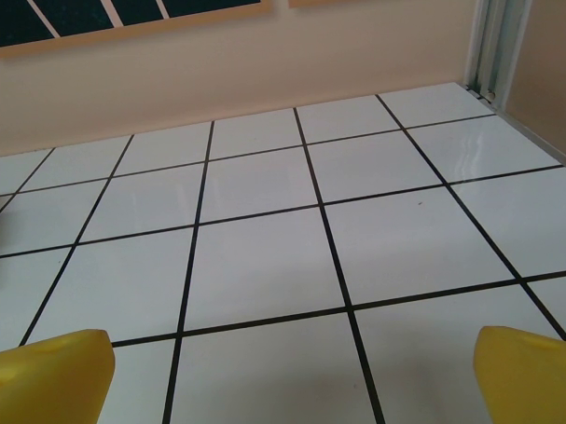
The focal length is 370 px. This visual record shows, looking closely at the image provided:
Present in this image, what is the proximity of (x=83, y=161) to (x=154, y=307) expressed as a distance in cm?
25.5

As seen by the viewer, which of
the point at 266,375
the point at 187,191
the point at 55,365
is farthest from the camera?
the point at 187,191

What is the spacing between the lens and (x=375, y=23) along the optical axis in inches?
17.08

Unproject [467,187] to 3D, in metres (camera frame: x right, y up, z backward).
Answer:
(0.142, 0.019, -0.282)

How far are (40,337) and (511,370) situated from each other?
25.1 cm

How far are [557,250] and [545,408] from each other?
7.66 inches

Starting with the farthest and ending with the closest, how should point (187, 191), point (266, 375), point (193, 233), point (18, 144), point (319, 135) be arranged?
point (18, 144), point (319, 135), point (187, 191), point (193, 233), point (266, 375)

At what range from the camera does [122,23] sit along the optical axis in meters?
0.412

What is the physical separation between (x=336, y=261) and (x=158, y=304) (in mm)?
118

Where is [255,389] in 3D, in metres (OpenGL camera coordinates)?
(-0.014, -0.088, -0.182)

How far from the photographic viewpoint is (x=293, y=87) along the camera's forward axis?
0.467 m

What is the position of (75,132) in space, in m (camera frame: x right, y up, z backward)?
(-0.269, 0.103, -0.476)

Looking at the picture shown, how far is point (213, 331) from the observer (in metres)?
0.212

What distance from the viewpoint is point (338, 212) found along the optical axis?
0.281m

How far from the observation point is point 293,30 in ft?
1.412

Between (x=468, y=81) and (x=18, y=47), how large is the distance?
0.545 meters

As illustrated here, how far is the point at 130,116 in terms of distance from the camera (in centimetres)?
47.0

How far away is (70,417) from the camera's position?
0.078m

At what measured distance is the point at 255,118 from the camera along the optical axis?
0.435m

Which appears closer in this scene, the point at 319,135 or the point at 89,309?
the point at 89,309

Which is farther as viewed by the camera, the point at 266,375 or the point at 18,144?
the point at 18,144

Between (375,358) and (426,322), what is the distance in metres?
0.036
